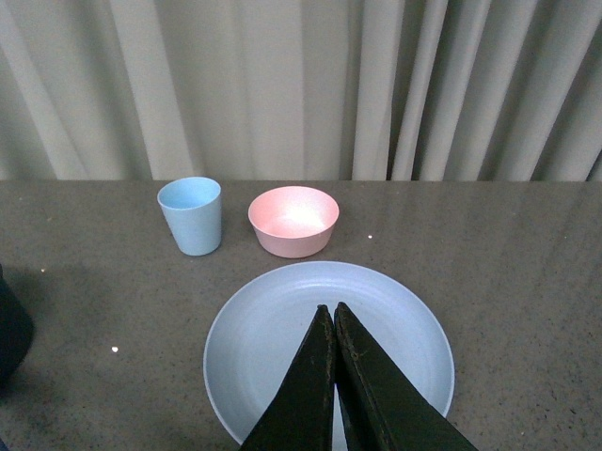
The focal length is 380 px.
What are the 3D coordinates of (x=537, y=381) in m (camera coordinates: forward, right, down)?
(0.345, 0.220, 0.141)

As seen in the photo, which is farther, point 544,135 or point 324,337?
point 544,135

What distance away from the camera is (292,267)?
0.43 metres

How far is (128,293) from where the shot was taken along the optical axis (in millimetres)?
439

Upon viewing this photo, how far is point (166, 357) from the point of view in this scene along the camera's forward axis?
1.205ft

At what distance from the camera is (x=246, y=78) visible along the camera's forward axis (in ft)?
1.81

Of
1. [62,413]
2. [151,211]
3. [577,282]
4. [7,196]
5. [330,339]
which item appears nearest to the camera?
[330,339]

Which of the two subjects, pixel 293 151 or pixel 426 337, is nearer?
pixel 426 337

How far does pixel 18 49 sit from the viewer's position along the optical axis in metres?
0.53

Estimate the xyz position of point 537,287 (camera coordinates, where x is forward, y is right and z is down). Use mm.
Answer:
(446, 283, 69)

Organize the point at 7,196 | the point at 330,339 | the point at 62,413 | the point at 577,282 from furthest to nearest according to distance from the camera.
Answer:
the point at 7,196
the point at 577,282
the point at 62,413
the point at 330,339

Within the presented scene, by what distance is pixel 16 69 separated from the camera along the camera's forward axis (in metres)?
0.55

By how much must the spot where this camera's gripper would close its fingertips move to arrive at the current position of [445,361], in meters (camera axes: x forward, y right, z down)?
(0.232, 0.121, 0.095)

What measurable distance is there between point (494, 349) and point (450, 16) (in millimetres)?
431

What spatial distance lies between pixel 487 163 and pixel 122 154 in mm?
648

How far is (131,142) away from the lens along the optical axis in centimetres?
65.3

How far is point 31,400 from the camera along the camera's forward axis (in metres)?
0.33

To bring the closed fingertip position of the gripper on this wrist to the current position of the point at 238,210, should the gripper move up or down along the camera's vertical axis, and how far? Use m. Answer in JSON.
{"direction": "up", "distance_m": 0.052}

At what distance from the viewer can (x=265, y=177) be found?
666 mm

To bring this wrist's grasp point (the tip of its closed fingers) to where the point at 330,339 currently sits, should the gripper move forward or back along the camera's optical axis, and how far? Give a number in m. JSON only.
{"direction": "back", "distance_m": 0.018}

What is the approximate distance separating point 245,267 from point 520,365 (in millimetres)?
317

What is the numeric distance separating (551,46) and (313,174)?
398 millimetres

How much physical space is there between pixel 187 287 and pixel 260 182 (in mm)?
270

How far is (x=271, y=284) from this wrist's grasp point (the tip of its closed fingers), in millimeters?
321

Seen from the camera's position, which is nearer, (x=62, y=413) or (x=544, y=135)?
(x=62, y=413)

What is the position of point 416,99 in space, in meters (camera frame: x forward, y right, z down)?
(0.558, 0.172, -0.196)
